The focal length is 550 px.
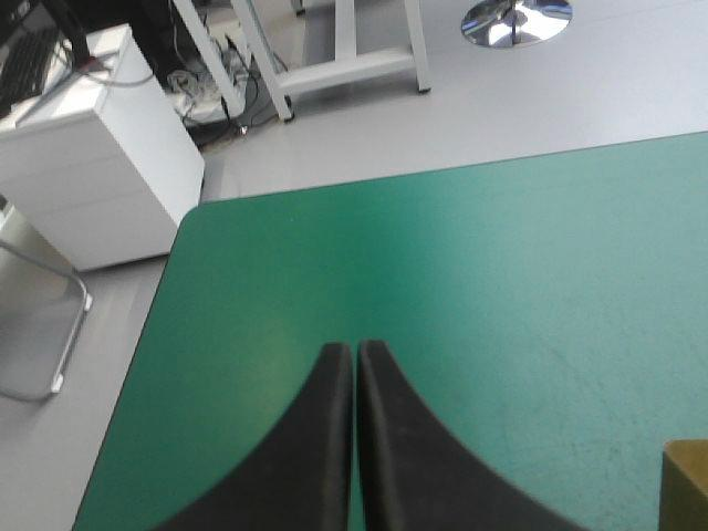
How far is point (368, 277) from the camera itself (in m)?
0.55

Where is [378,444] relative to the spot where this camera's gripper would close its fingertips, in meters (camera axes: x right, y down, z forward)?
(0.003, -0.002, -0.042)

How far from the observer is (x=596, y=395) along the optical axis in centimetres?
41.9

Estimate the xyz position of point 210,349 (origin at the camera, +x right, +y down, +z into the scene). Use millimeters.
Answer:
(-135, 108, 534)

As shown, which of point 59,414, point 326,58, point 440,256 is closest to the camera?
point 440,256

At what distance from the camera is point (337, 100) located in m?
2.21

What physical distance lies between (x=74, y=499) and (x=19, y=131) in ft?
3.17

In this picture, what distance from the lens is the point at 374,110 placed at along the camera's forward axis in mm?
2100

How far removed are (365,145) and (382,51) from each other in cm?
49.0

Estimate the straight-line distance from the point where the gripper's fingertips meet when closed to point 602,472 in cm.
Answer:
34.2

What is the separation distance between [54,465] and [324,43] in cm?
208.0

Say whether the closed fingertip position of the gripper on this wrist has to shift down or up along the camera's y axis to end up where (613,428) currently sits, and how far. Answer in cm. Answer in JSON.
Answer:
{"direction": "down", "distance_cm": 10.7}

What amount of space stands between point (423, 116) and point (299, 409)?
1.99 meters

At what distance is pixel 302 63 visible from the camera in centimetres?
260.6

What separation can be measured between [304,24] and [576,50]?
56.31 inches

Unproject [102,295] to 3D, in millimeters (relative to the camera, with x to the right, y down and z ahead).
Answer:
(-831, 194, 1851)

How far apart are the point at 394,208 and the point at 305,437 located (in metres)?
0.53

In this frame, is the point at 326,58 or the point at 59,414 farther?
the point at 326,58

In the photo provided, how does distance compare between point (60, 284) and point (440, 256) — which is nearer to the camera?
point (440, 256)

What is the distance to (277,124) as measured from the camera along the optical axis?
2.20 m

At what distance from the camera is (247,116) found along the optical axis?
7.494 feet

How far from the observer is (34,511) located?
139.5 cm

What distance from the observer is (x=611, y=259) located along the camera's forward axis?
49.6 centimetres

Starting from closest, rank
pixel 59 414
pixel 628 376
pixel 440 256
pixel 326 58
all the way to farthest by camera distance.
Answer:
pixel 628 376 < pixel 440 256 < pixel 59 414 < pixel 326 58

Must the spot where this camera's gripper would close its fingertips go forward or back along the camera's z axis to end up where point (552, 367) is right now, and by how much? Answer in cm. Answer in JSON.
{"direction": "forward", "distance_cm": 32.2}

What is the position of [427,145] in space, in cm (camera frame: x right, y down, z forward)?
(26.8, -32.1, 188.4)

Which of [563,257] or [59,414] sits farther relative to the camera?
[59,414]
